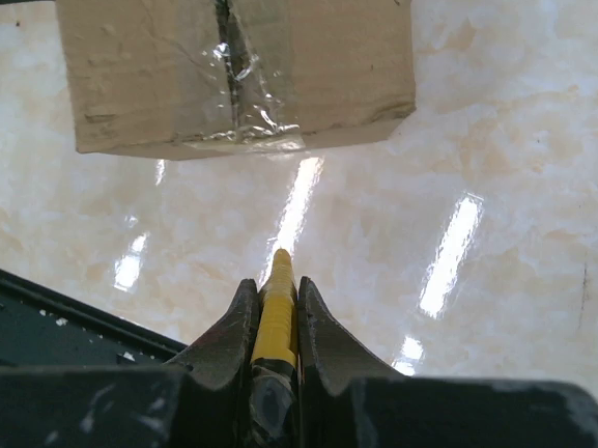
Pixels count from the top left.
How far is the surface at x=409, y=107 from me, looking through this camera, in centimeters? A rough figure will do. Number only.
18
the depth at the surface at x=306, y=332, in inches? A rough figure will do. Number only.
4
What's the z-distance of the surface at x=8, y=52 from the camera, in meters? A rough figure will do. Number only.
0.31
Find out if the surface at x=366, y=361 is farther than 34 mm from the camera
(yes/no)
yes
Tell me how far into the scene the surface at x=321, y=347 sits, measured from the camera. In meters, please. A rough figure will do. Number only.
0.09
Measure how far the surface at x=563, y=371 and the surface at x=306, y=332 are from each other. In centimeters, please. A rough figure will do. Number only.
28
